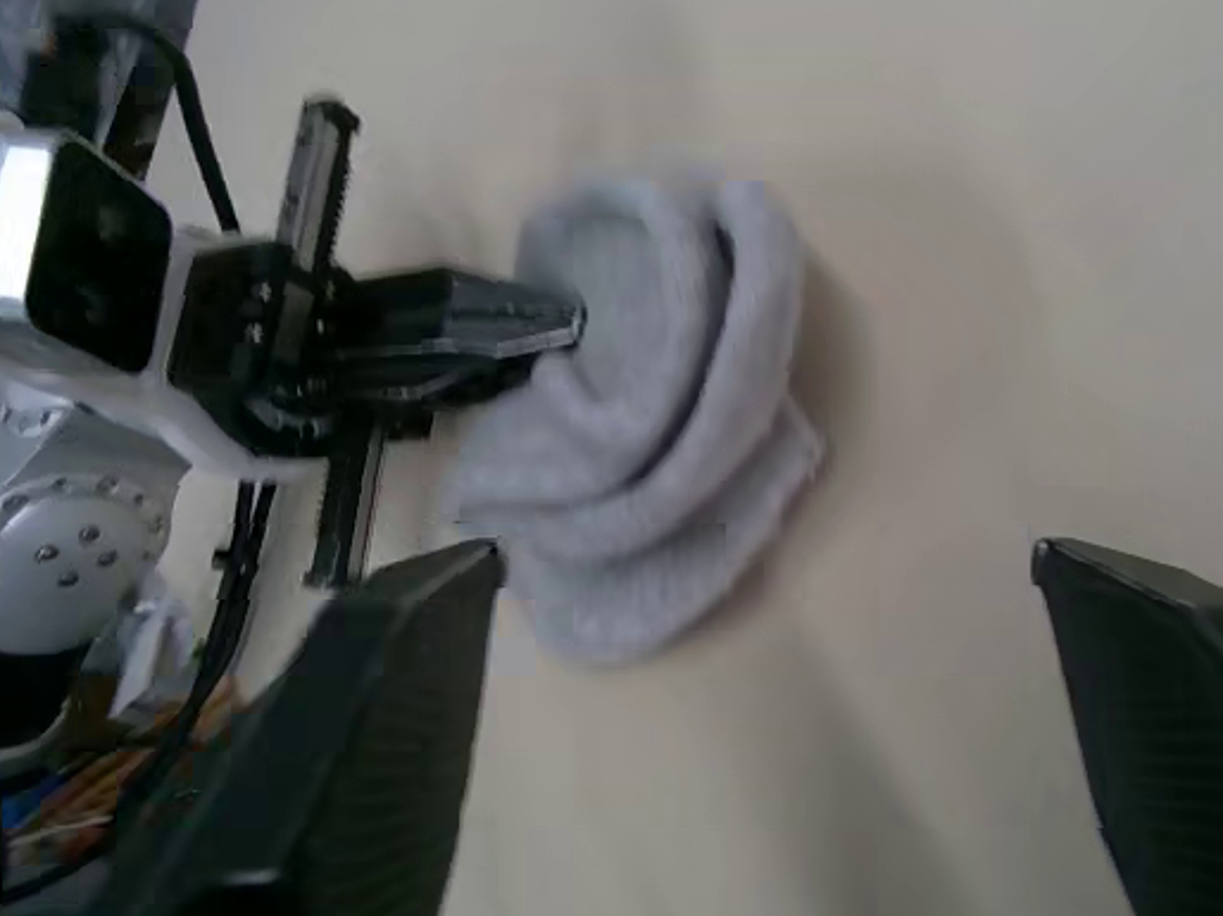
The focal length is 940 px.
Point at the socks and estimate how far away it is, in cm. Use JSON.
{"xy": [657, 415], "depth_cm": 16.7}
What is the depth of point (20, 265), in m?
0.17
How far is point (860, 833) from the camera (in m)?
0.14
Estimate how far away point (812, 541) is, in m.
0.16
